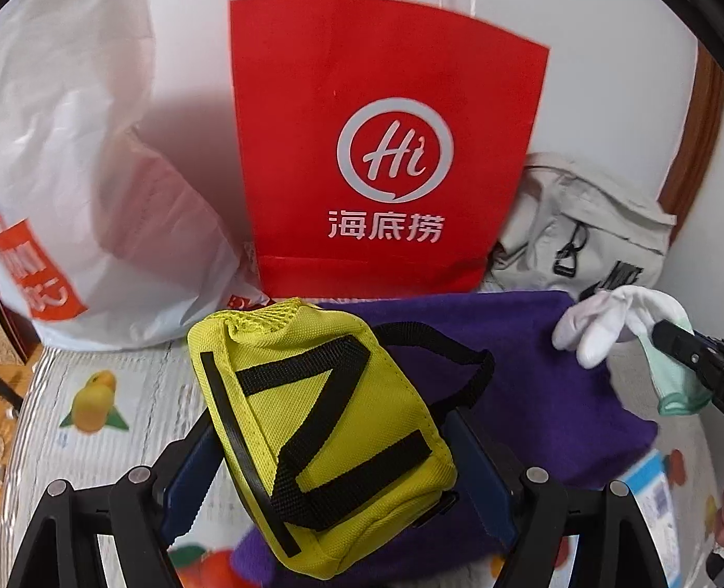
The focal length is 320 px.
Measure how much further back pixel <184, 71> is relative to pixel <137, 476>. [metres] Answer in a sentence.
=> It's 0.167 meters farther away.
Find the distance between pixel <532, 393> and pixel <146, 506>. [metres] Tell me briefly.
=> Around 0.304 meters, point to point.
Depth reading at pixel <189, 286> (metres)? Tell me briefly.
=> 0.233 meters from the camera.
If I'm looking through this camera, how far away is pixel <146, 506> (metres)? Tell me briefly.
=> Around 0.052 meters.
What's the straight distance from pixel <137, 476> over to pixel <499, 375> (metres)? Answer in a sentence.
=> I'd say 0.287 meters.
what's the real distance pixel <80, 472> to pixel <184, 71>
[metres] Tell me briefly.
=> 0.385 meters or so.
